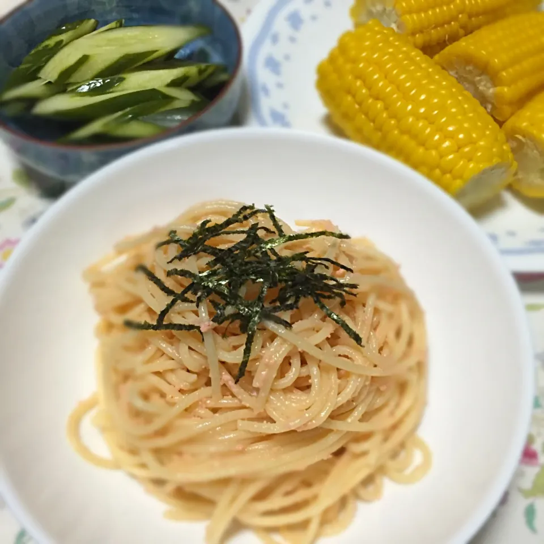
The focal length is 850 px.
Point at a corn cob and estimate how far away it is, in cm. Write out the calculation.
Location: (413, 113)
Edge pixels: (334, 49), (505, 185)
Apparent size = sqrt((505 - 334)**2 + (185 - 49)**2) = 218 px
Actual size ~ 9.1 cm
Distance = focal length * actual size / apparent size = 850 * 9.1 / 218 = 35.5 cm
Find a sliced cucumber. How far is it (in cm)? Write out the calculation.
Location: (116, 51)
Edge pixels: (39, 73), (208, 29)
Apparent size = sqrt((208 - 39)**2 + (73 - 29)**2) = 175 px
Actual size ~ 7.5 cm
Distance = focal length * actual size / apparent size = 850 * 7.5 / 175 = 36.4 cm
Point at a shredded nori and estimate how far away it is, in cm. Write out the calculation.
Location: (250, 271)
Edge pixels: (136, 270), (356, 285)
Apparent size = sqrt((356 - 136)**2 + (285 - 270)**2) = 221 px
Actual size ~ 7.5 cm
Distance = focal length * actual size / apparent size = 850 * 7.5 / 221 = 28.8 cm
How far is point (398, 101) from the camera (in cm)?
35.1
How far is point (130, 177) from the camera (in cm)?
31.5
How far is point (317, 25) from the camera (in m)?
0.407
